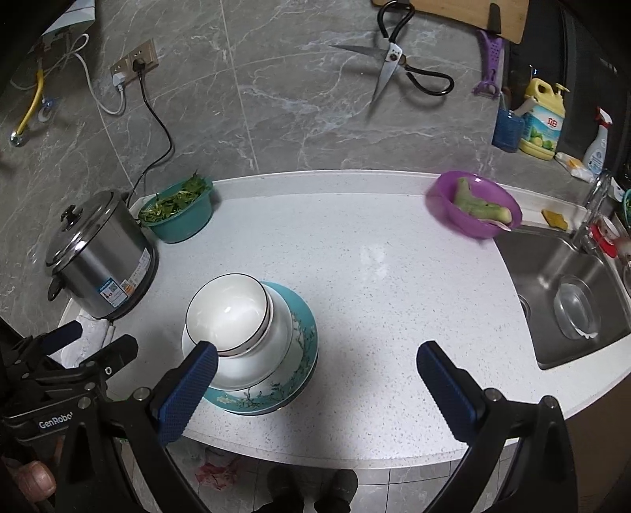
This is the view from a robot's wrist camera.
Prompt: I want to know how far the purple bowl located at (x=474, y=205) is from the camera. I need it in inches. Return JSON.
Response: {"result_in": 17.5}

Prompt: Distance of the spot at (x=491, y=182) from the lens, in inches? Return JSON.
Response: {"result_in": 18.1}

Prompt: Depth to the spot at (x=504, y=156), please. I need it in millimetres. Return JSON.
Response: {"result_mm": 428}

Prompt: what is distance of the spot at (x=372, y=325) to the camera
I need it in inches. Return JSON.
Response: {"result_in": 14.1}

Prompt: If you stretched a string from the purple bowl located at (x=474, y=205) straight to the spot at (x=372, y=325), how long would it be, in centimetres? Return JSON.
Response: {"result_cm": 36.6}

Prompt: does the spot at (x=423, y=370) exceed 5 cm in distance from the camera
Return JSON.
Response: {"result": true}

